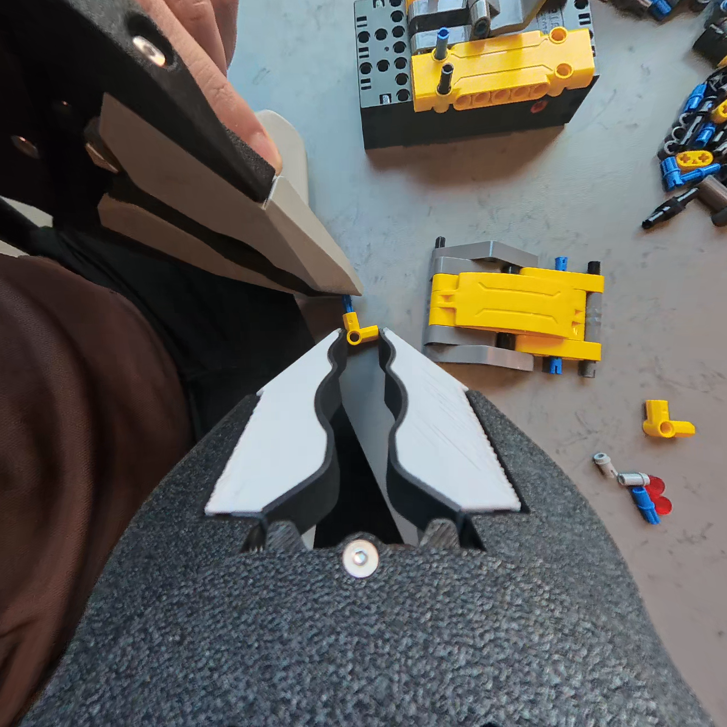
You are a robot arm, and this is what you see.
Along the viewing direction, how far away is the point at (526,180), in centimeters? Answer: 15.6 centimeters
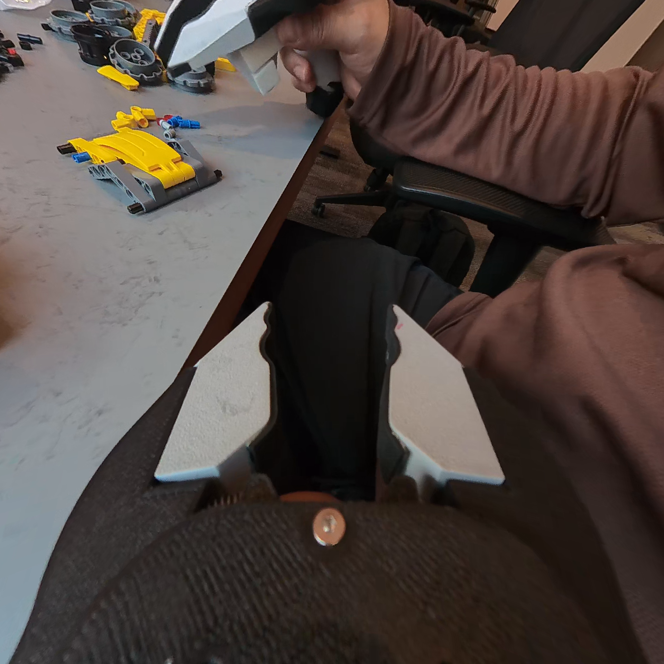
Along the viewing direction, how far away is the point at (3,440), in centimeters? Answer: 9.7 centimeters
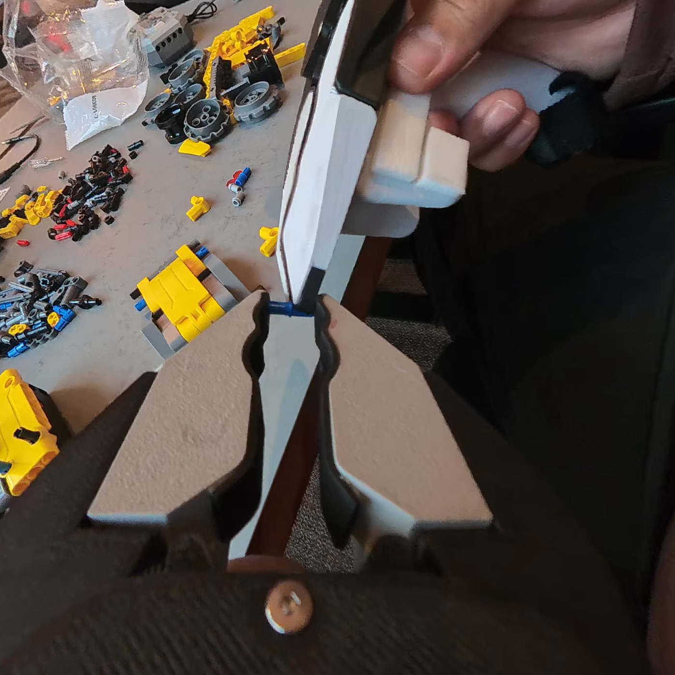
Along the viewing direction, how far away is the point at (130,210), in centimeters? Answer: 29.8 centimeters
